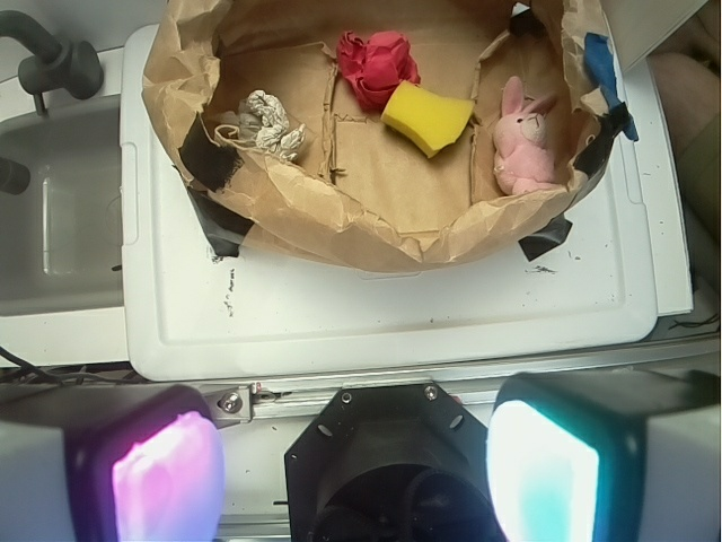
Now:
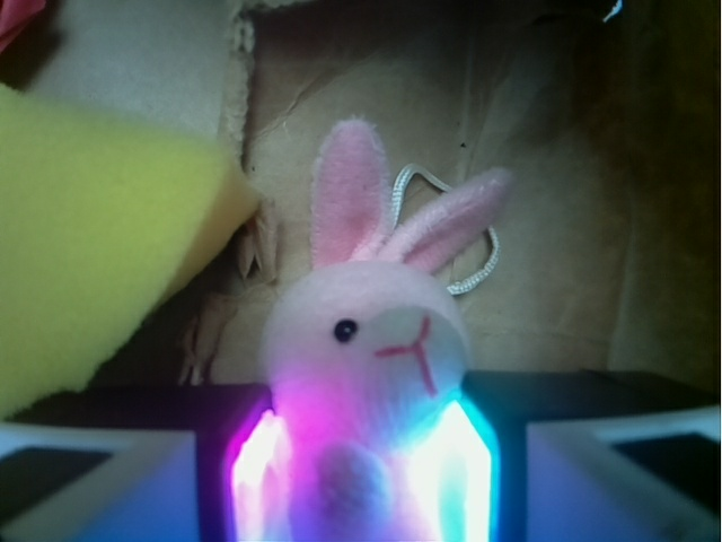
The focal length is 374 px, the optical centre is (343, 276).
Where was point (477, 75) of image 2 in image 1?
[524, 61]
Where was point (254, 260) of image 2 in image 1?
[477, 119]
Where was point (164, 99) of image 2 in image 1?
[446, 87]
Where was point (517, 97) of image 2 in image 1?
[536, 64]
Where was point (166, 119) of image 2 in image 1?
[448, 91]
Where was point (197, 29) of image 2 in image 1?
[448, 68]
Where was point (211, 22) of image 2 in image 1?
[451, 65]
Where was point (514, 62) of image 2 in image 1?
[534, 55]
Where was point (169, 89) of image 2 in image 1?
[446, 84]
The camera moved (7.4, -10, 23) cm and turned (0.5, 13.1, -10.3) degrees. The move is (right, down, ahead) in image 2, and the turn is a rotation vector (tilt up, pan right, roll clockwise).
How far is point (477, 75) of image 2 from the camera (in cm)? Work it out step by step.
Same point in image 1: (524, 61)
Lens distortion: too large to triangulate
Estimated depth ≈ 7.9 cm
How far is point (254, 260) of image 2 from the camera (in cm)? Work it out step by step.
Same point in image 1: (477, 119)
Lens distortion: small
With the camera's turn undone = (477, 119) rotated by (-0.5, -13.1, 10.3) degrees = (410, 149)
Parallax in x = 410 − 254 = 156 px
Pixels from centre = 410 − 343 = 67 px
Depth = (focal length × move right − pixels from centre × move ahead) / parallax = (374 × 7.4 − 67 × 23) / 156 = (2767.6 − 1541) / 156 = 1226.6 / 156 = 7.9 cm
